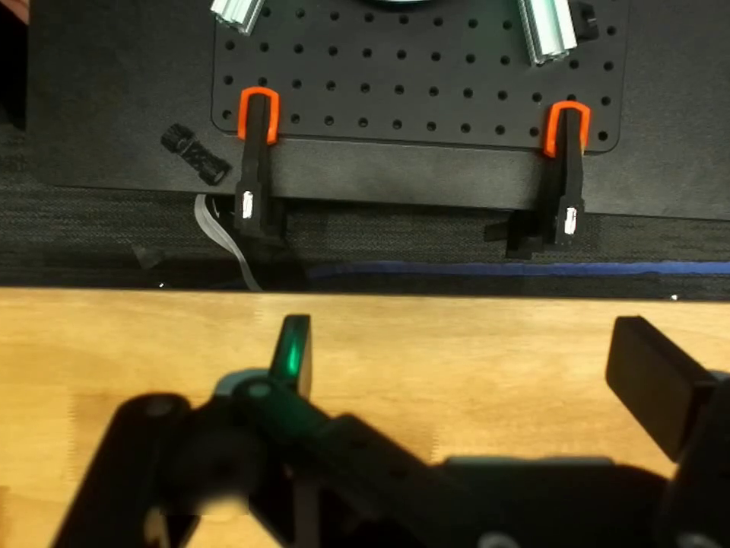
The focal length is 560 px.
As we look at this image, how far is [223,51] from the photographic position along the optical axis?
472 mm

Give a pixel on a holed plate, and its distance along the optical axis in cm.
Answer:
(383, 70), 46.5 cm

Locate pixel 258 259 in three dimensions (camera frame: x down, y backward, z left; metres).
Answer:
(-0.030, -1.173, 0.226)

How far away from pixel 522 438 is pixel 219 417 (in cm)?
34.5

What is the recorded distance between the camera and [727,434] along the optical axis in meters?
0.10

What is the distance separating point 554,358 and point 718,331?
0.12m

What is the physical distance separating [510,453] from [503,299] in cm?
11.4

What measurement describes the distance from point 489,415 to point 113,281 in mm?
994

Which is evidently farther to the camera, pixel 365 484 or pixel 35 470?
pixel 35 470

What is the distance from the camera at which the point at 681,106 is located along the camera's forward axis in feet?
1.57

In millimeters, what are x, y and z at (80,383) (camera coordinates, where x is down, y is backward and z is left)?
(81, -411, 211)

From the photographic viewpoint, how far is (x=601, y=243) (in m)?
1.16

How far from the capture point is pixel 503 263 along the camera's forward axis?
1166mm

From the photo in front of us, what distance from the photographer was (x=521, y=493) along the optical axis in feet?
0.29

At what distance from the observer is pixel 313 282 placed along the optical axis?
3.846ft

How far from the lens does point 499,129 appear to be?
472mm

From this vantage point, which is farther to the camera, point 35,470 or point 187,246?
point 187,246

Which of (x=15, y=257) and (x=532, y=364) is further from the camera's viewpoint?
(x=15, y=257)
